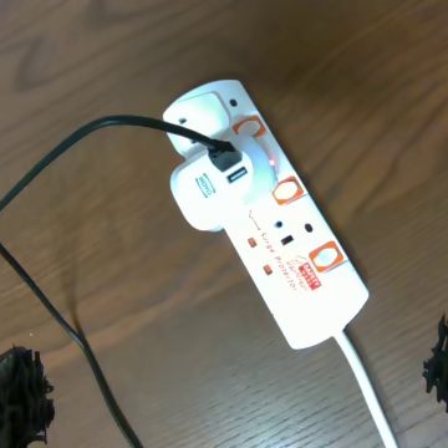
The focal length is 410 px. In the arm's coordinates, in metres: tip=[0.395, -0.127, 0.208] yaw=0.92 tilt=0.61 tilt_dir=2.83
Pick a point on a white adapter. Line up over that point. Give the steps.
White adapter: pixel (202, 197)
Where the gripper would land: (288, 310)
Gap right in the image ~ -0.053 m
Gap up in the image ~ 0.075 m
Image right, in the arm's axes = (cos(yaw), sin(yaw)) = (cos(0.92), sin(0.92)) = (0.606, 0.796)
Image up, in the arm's axes = (-sin(yaw), cos(yaw)) = (-0.796, 0.606)
Move = gap right * image right + gap up * image up = -0.053 * (0.606, 0.796) + 0.075 * (-0.796, 0.606) = (-0.092, 0.003) m
Target = tip + move = (0.395, -0.127) + (-0.092, 0.003) = (0.303, -0.124) m
Distance to move = sqrt((-0.092)**2 + 0.003**2) = 0.092 m
Lined up already (within 0.02 m)? 0.092 >= 0.02, so no
